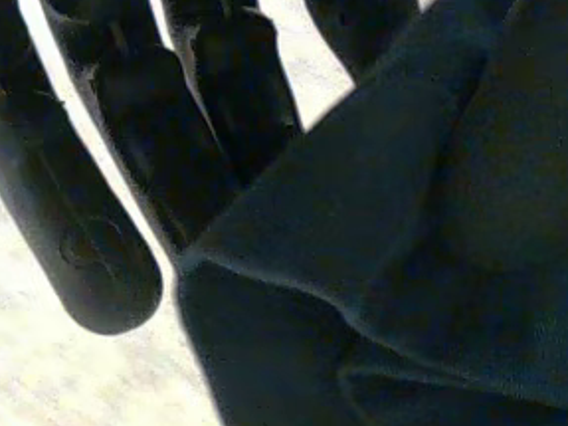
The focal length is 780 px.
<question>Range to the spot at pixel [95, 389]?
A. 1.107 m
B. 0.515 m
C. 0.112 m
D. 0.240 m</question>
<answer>B.</answer>
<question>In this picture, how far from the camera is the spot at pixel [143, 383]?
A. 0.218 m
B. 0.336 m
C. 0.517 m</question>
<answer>C.</answer>
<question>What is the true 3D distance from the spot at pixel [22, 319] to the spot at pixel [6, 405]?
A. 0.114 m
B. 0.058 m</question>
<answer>B.</answer>
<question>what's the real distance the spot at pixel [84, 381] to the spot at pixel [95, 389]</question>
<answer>0.009 m</answer>
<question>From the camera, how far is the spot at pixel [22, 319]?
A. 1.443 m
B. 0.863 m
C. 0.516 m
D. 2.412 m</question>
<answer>C.</answer>
